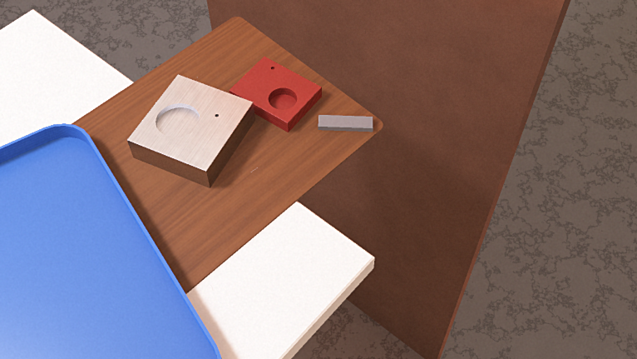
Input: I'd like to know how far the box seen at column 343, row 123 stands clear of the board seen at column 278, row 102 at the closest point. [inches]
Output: 0.6 inches
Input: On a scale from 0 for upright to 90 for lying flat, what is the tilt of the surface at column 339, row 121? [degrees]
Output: 90°
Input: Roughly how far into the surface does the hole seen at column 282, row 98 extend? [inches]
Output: 0.4 inches
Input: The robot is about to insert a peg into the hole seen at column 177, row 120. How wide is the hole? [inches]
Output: 1.8 inches
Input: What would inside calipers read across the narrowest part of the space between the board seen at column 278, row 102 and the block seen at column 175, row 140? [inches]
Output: 0.3 inches
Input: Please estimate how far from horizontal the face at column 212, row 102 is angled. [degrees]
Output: 0°
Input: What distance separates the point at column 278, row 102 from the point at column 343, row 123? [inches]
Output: 3.1 inches
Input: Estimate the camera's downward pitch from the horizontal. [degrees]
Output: 55°
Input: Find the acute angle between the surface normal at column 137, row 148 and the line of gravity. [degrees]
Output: 89°
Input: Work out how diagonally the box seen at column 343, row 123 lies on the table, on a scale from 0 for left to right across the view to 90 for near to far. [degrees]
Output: 3°
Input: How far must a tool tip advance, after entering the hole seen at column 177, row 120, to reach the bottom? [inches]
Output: 0.3 inches
